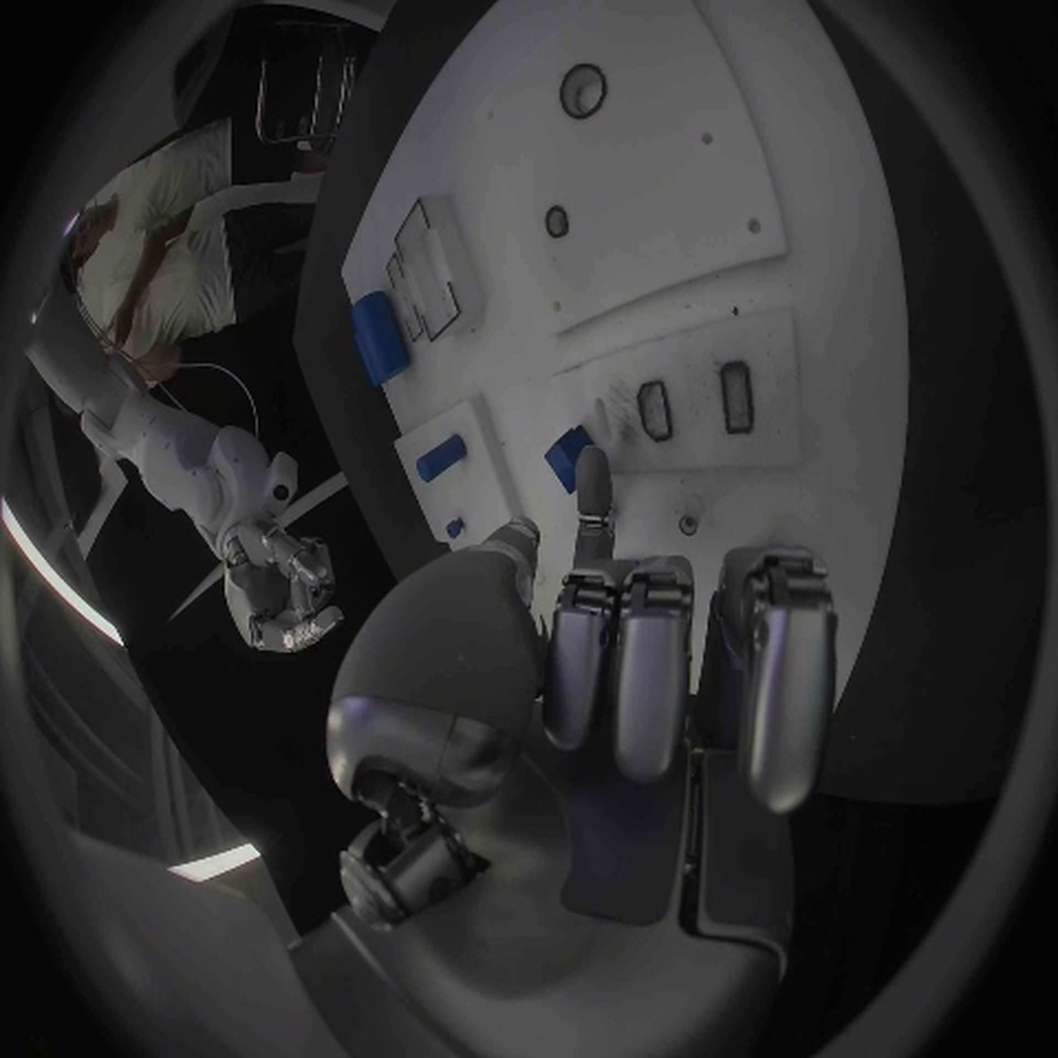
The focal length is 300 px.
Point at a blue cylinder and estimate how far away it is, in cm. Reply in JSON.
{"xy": [384, 353], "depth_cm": 21.7}
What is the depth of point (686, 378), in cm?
11.1
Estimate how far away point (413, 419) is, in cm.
28.2
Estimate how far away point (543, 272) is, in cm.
12.6
